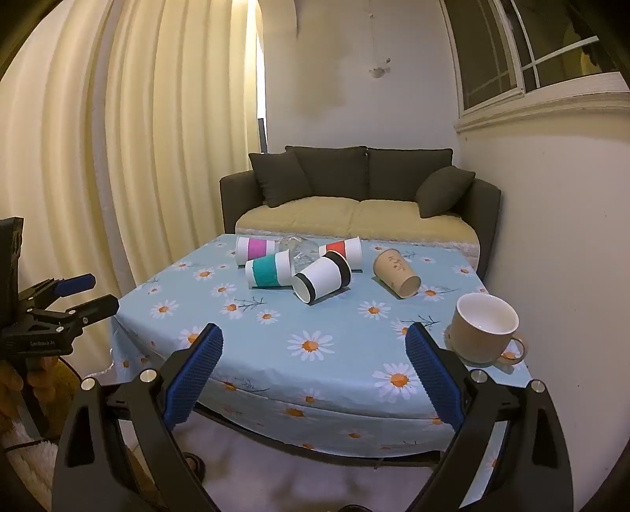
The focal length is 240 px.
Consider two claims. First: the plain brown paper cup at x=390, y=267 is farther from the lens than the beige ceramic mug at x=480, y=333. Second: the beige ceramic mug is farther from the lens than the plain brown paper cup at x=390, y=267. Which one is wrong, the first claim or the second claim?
the second claim
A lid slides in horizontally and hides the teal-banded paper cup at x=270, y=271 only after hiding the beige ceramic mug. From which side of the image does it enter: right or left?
right
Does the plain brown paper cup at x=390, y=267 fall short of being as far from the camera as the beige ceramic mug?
no
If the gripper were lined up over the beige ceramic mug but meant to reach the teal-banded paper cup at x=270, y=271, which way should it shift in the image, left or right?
left
